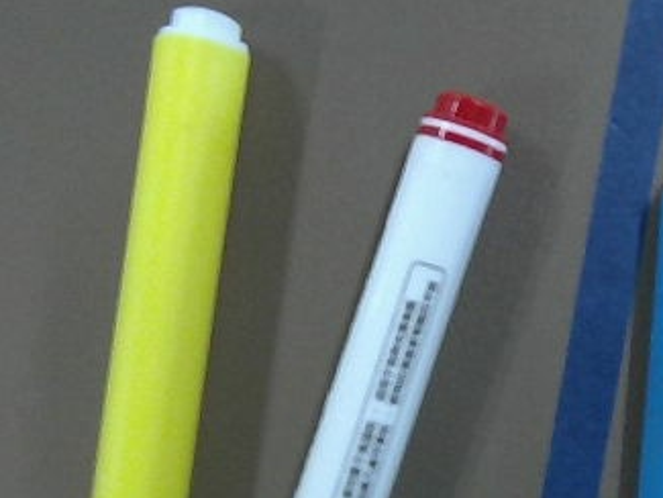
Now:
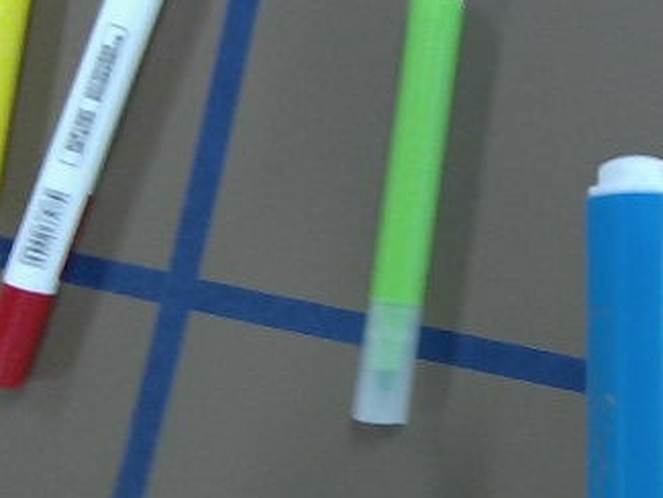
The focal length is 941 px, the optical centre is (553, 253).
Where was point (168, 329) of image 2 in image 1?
out of view
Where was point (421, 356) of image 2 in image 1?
out of view
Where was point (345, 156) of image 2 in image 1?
out of view
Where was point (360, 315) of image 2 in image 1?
out of view
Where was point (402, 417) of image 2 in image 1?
out of view
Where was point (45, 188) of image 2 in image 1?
out of view
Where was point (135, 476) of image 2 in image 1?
out of view
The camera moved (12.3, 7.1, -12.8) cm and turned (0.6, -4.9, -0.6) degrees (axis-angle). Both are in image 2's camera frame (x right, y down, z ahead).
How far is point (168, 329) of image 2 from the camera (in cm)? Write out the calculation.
Match in image 1: out of view, so can't triangulate
Depth by eye ~ 28.9 cm
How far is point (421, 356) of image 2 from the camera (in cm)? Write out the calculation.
Match in image 1: out of view, so can't triangulate
Depth by eye ~ 28.0 cm
